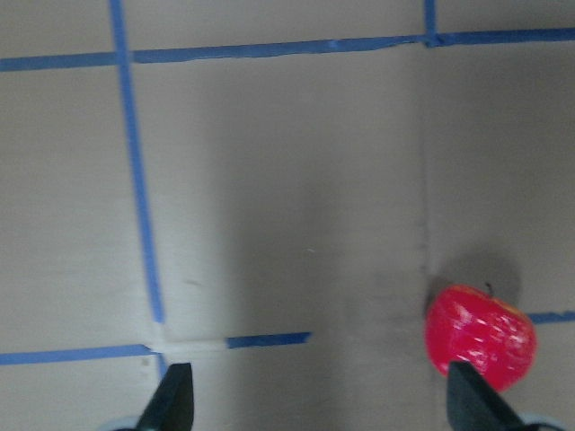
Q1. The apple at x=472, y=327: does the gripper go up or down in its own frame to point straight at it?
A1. You'd move down.

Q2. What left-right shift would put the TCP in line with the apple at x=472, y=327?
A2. Roughly 12.7 cm right for the apple at x=472, y=327.

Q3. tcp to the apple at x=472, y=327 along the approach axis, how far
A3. About 15.5 cm, forward only.

